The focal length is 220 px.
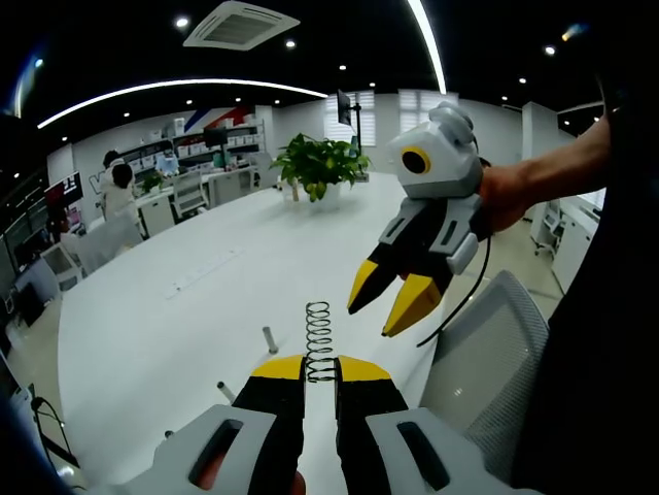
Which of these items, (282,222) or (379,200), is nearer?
(282,222)

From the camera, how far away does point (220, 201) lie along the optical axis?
283.9 cm

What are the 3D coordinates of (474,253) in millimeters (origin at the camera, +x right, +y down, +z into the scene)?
(116, -3, 140)

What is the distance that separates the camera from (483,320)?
25.3cm

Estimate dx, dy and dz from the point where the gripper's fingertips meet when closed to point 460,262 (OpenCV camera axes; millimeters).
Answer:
(96, -55, 22)

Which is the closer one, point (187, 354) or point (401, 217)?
point (401, 217)

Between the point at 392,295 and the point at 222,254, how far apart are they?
512 millimetres

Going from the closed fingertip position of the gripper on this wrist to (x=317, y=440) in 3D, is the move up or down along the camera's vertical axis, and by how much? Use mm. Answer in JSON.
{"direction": "down", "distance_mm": 170}

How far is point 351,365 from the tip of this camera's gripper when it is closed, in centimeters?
2.7

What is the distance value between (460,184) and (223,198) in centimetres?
323.9

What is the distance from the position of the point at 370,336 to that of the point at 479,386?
0.664ft

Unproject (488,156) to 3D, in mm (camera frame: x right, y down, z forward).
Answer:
(3844, -2367, 3625)

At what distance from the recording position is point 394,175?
174.5 centimetres

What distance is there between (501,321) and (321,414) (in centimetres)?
27.4

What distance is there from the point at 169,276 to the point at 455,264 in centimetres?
68.9

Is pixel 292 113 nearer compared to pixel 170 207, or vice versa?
pixel 170 207

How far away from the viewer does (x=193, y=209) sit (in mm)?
2602

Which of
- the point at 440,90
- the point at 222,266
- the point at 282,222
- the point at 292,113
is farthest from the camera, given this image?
the point at 292,113

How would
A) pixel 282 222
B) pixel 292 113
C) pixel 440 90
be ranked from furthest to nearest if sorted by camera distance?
pixel 292 113 → pixel 440 90 → pixel 282 222

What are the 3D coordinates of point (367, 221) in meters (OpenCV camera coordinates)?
(0.160, -0.136, 0.806)

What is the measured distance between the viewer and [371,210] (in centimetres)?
91.3

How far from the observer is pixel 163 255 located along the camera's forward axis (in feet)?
2.16

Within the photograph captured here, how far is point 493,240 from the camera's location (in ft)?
7.58

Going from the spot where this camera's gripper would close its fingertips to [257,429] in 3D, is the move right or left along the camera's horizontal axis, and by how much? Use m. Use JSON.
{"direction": "left", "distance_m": 0.023}

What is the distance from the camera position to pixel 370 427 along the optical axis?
0.05m

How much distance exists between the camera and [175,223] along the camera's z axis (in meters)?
2.42

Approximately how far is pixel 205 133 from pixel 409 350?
4442 millimetres
